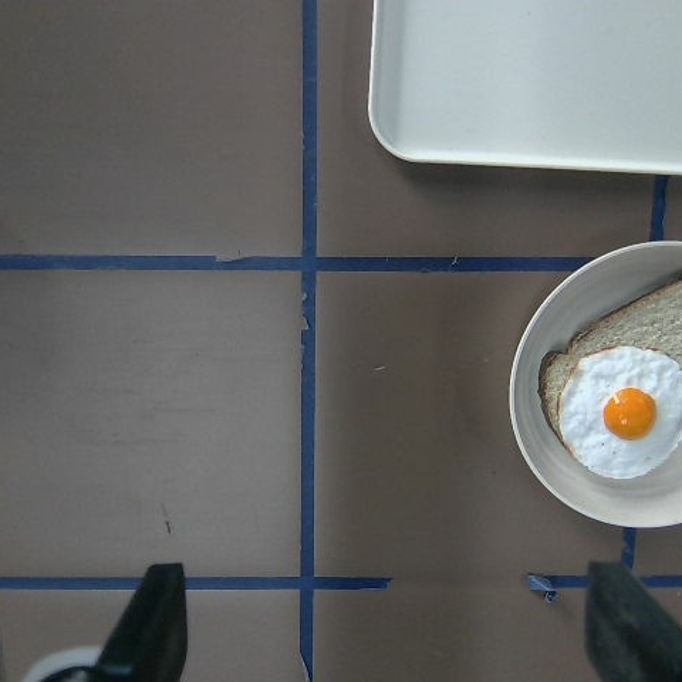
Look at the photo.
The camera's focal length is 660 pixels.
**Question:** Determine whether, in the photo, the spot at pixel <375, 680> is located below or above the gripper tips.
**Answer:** below

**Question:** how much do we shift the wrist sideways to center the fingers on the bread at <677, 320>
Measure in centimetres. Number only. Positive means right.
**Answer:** +22.1

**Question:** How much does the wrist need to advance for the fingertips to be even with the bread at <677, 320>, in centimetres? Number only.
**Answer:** 29.4

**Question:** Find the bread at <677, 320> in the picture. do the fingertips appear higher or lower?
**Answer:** lower

